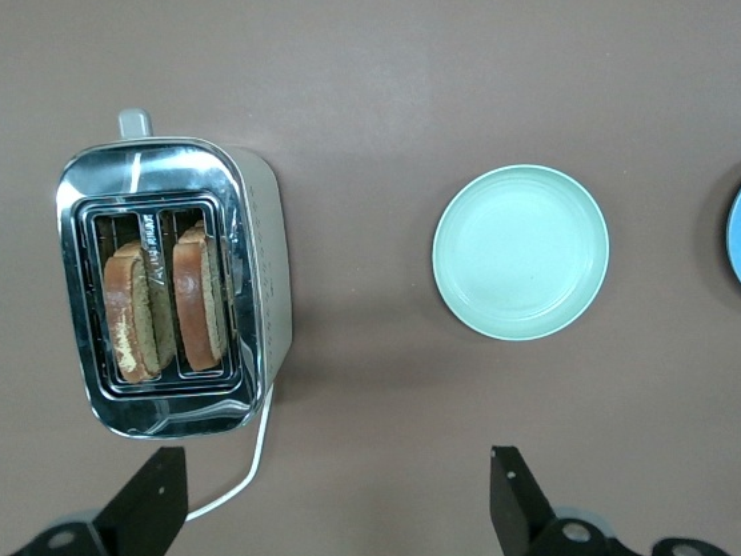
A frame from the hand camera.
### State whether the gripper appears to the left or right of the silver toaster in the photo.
Right.

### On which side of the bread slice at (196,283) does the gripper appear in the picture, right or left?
Right.

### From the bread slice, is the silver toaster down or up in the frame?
Up.

